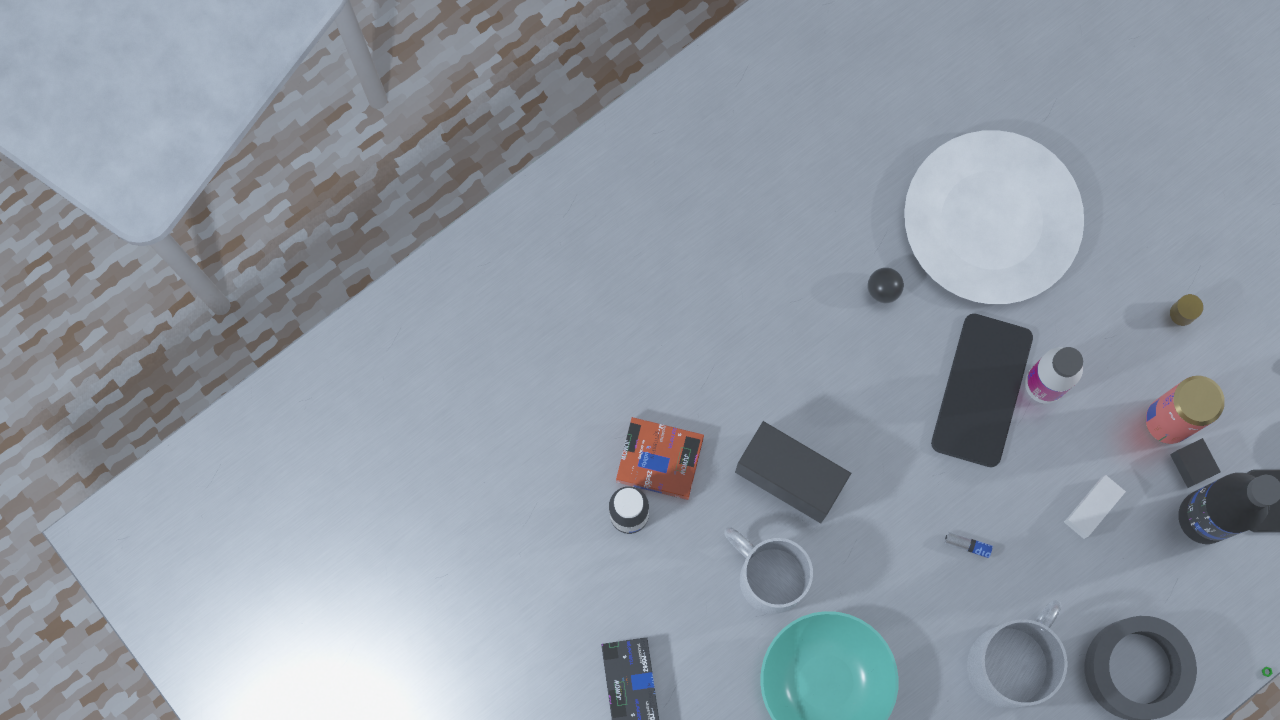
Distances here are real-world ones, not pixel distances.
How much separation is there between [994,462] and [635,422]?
0.39 metres

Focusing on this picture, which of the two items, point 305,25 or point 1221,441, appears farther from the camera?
point 305,25

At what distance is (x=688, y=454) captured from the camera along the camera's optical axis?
229.7 cm

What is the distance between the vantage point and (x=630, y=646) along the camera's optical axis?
2249mm

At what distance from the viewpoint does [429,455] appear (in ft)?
7.63

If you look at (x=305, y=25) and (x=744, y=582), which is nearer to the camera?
(x=744, y=582)

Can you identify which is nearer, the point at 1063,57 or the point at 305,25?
the point at 1063,57

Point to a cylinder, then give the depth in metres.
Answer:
(1186, 310), 2.317 metres

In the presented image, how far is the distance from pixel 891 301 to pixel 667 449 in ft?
0.97

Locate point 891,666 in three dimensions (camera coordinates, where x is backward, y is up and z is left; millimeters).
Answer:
(-2238, -324, -266)

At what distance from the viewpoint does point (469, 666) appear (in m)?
2.28

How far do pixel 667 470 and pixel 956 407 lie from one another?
326 millimetres

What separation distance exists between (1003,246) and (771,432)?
1.162ft

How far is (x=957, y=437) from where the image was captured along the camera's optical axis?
2.32 m

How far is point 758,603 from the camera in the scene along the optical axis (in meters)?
2.22

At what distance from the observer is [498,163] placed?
122.05 inches

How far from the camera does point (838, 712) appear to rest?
7.436 ft

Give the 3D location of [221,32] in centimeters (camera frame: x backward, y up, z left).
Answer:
(-265.6, 41.0, 52.4)

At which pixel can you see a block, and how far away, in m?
(792, 472), 2.239 m
